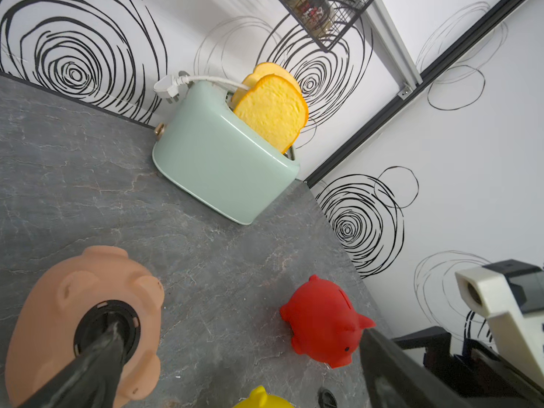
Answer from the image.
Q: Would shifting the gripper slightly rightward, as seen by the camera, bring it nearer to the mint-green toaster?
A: No.
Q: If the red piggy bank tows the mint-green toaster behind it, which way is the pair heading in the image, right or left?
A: Right.
